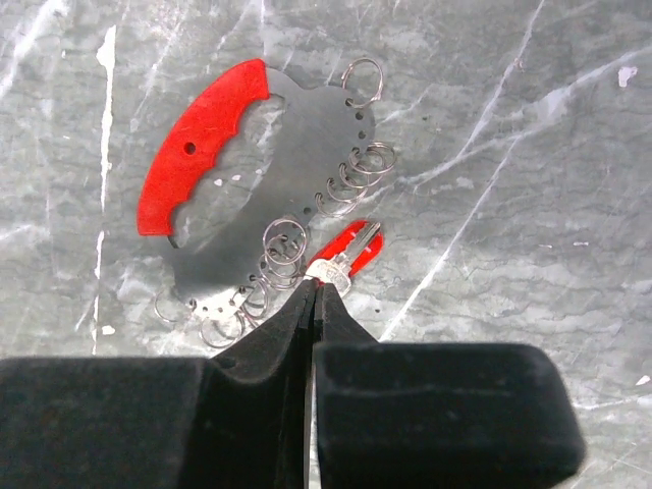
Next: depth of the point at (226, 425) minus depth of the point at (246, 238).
-18.6 cm.
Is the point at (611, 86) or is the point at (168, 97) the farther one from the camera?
The point at (168, 97).
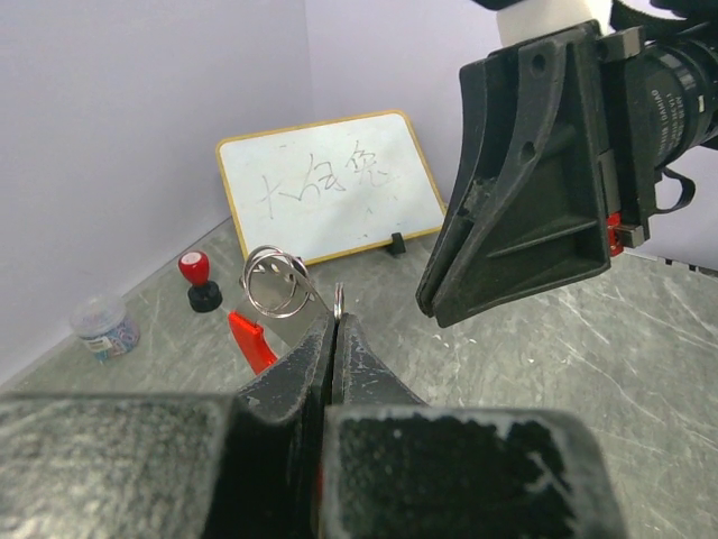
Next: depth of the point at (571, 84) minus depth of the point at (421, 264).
-45.9 cm.
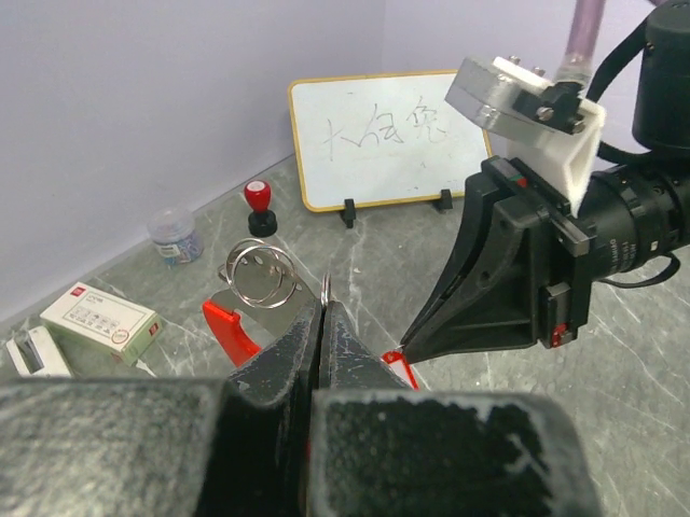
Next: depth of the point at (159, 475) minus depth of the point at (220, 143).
-62.0 cm.
